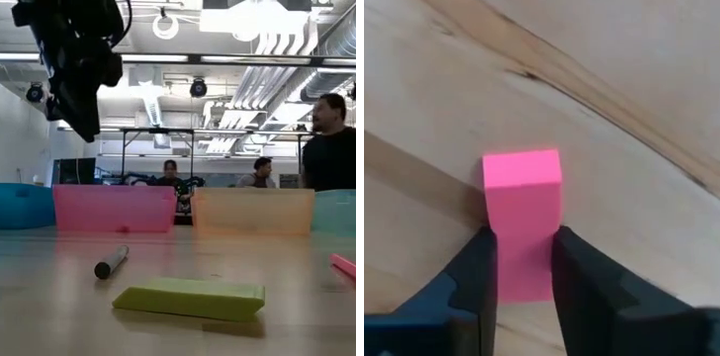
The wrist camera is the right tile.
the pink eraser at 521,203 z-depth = 0.089 metres
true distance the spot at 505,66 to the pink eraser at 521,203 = 0.034 metres
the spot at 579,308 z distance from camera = 0.076 metres
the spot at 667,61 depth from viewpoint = 0.082 metres
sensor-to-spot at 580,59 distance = 0.079 metres
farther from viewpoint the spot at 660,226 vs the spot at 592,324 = the spot at 660,226
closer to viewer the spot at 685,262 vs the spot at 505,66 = the spot at 505,66
